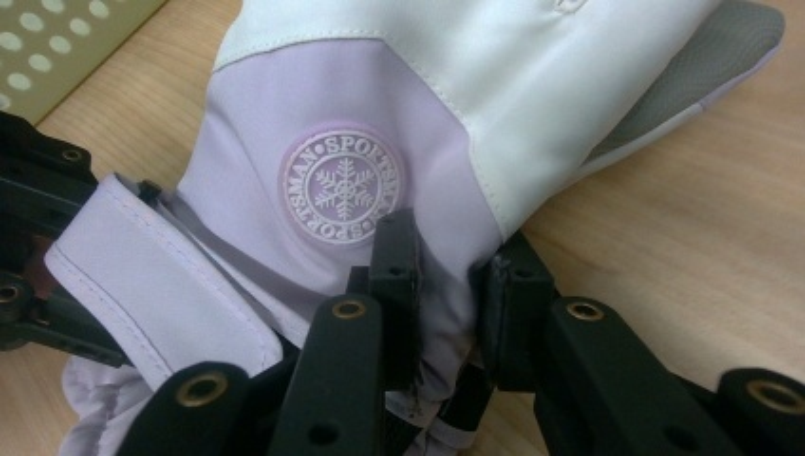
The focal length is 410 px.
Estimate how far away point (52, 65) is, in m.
0.24
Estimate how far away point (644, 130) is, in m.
0.11
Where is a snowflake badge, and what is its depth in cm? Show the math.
Pixel: (342, 189)
Edge pixels: (283, 187), (399, 187)
Size in pixels = 399 - 283 = 116 px
Actual size: about 2.5 cm
Depth = focal length * actual size / size in pixels = 410 * 2.5 / 116 = 8.8 cm
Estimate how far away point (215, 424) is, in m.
0.05
